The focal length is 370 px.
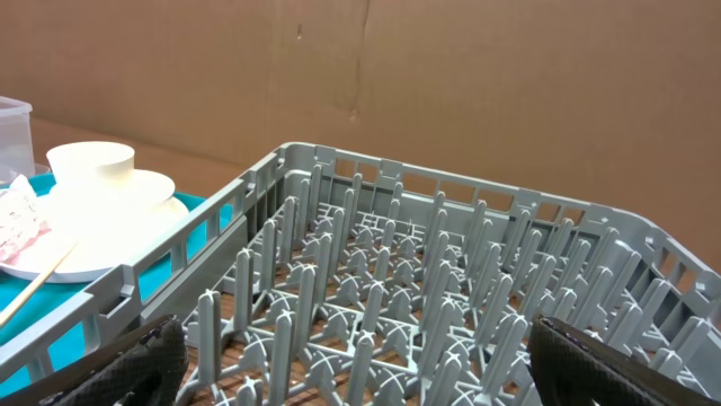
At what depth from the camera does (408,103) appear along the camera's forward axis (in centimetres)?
55.5

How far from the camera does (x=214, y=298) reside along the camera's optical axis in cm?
22.9

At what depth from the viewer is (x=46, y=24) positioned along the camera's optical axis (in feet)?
2.161

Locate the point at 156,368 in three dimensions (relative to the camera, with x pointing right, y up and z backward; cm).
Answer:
(-4.5, -3.8, -8.2)

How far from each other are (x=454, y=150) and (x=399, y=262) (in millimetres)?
217

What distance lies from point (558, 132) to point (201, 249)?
487 millimetres

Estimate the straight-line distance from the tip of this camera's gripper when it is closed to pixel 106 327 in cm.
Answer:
19.9

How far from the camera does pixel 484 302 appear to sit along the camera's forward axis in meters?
0.395

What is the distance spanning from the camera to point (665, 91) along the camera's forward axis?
0.472 meters

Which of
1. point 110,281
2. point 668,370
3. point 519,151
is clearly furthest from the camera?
point 519,151

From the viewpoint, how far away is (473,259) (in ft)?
1.468

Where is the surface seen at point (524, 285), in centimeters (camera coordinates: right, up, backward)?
(20.7, -10.4, -45.0)

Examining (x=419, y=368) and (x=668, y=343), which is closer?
(x=419, y=368)

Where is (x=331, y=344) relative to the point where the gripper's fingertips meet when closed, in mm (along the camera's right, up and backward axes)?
(-22, -90, -224)

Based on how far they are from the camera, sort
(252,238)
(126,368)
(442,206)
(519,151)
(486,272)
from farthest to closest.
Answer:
(519,151) → (442,206) → (252,238) → (486,272) → (126,368)

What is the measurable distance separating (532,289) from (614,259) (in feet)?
0.568

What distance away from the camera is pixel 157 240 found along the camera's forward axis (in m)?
0.257

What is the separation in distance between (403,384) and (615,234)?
357mm

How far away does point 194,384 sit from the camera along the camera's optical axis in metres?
0.255

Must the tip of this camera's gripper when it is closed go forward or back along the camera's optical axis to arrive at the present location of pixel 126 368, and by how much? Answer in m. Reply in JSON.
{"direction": "back", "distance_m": 0.023}

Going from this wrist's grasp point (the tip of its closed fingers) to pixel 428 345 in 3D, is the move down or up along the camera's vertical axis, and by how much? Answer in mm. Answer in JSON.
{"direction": "down", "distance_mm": 77}

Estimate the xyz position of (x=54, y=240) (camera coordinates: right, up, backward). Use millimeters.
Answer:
(-293, -38, -351)

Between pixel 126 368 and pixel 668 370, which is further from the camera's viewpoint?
pixel 668 370

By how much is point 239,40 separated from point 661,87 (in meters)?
0.606

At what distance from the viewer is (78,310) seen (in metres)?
0.196

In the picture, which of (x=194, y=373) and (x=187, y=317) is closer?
(x=194, y=373)

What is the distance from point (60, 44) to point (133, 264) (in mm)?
679
